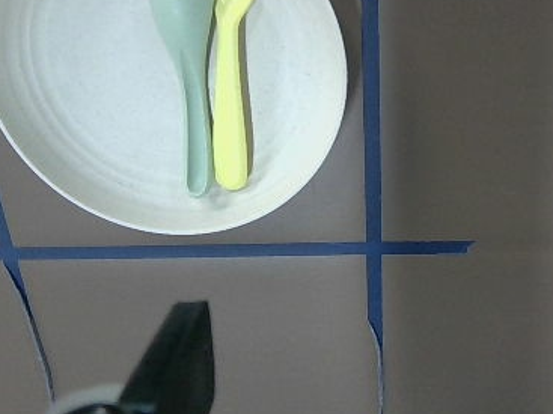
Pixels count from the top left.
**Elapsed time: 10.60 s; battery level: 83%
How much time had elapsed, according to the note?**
The elapsed time was 10.60 s.

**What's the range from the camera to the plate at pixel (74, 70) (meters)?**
0.413 meters

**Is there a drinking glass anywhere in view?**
No, none is visible.

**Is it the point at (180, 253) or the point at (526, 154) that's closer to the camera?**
the point at (526, 154)

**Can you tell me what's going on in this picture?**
A pale round plate holding a green utensil and a yellow utensil sits on a grey-brown surface marked with blue tape, with a dark gripper part at the bottom edge.

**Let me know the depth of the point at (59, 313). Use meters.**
0.512 meters

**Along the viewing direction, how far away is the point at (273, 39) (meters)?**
0.391 meters

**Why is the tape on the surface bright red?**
The tape is actually blue, not red.

